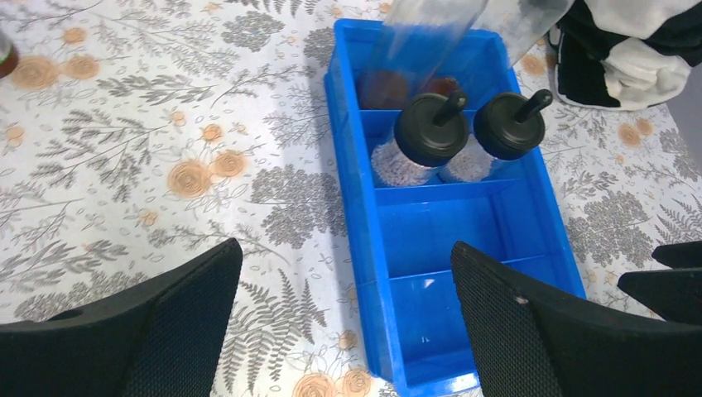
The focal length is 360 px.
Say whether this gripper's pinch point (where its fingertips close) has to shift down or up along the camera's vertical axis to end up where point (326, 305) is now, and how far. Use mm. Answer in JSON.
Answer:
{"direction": "down", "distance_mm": 82}

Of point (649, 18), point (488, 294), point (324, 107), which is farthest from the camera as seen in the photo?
point (649, 18)

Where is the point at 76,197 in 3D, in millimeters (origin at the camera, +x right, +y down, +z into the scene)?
(-252, -5, 320)

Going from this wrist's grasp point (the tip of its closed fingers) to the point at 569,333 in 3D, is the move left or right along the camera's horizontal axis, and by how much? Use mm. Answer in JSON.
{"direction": "right", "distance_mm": 45}

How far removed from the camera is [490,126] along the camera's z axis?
0.320 meters

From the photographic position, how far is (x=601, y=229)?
0.463 meters

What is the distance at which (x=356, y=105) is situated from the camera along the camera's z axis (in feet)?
1.062

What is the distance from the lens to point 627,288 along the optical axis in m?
0.257

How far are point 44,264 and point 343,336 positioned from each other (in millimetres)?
268

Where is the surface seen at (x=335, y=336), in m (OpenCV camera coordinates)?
(-0.017, 0.129, 0.341)

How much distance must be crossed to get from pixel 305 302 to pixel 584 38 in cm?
52.7

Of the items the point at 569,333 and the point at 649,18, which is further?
the point at 649,18

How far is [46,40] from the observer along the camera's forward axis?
0.356m

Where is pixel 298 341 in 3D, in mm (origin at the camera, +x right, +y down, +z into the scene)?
(-51, 130, 331)

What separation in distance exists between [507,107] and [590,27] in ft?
0.987

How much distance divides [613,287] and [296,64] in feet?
1.569

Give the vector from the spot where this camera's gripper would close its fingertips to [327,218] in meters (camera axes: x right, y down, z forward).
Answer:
(-0.025, -0.001, 0.225)

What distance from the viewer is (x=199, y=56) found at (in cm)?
39.3

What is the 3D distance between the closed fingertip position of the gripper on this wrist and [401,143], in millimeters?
178

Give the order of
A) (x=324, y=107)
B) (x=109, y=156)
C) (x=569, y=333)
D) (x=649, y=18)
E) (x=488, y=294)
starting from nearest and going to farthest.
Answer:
1. (x=569, y=333)
2. (x=488, y=294)
3. (x=109, y=156)
4. (x=324, y=107)
5. (x=649, y=18)

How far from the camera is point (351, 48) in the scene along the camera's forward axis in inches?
14.60

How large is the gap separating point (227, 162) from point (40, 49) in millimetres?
214

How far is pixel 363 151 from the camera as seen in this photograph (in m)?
0.310

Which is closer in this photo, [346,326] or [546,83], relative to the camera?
[346,326]

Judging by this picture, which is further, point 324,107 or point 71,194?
point 324,107

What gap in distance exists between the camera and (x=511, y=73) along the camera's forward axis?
38.8 centimetres

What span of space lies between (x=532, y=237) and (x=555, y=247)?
2.9 cm
